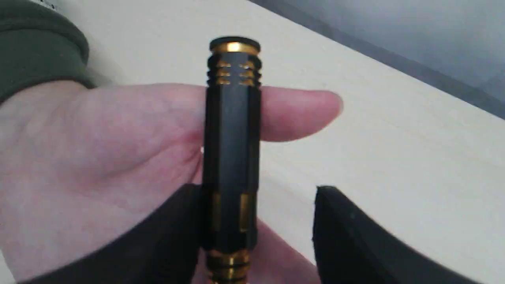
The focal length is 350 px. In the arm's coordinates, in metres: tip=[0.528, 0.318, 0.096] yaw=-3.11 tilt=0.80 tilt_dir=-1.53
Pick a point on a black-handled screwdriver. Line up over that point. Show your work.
Black-handled screwdriver: pixel (234, 92)
Spot straight below the gripper: (259, 210)
Offset right in the image ≈ -0.008 m
Offset up in the image ≈ 0.028 m
Image right, in the arm's axes = (cos(yaw), sin(yaw)) = (cos(-3.11), sin(-3.11)) = (-1.000, -0.032)
Image up, in the arm's axes = (-sin(yaw), cos(yaw)) = (0.032, -1.000)
Move = offset right × image right + offset up × image up = -0.008 × (-1.000, -0.032) + 0.028 × (0.032, -1.000) = (0.009, -0.028) m
Goal = tip + move = (0.528, 0.318) + (0.009, -0.028) = (0.537, 0.290) m
Distance to move = √(0.009² + (-0.028)²) = 0.029 m
Lined up to begin with (within 0.02 m)? 0.029 ≥ 0.02, so no
